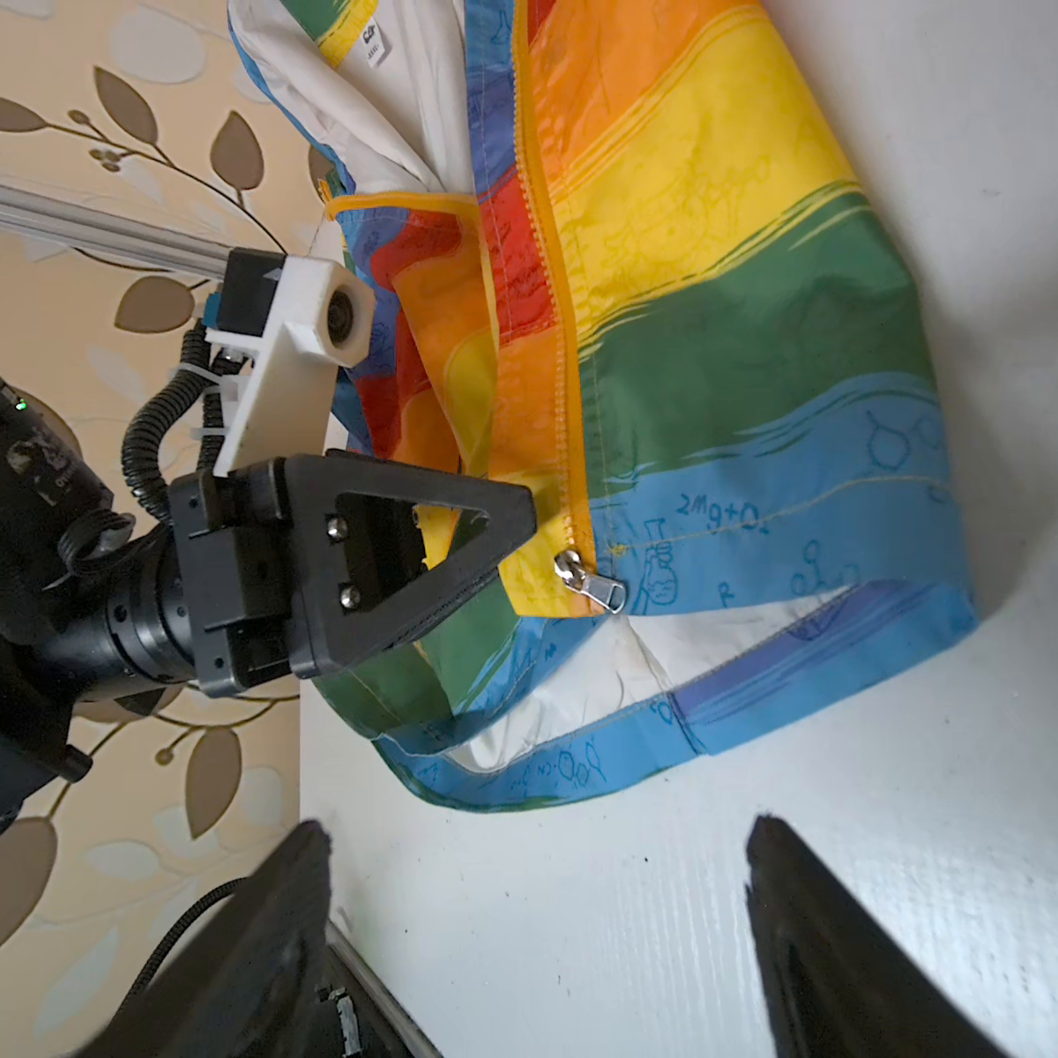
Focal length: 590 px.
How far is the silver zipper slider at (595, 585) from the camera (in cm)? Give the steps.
True size ≈ 2.9 cm
Endpoints: (554, 558), (624, 605)
Apparent size = sqrt((624 - 554)^2 + (605 - 558)^2) = 84 px
Depth = focal length * true size / apparent size = 590 * 2.9 / 84 = 20.4 cm
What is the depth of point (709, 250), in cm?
18.1
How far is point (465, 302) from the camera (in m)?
0.29
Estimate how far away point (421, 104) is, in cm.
35.0
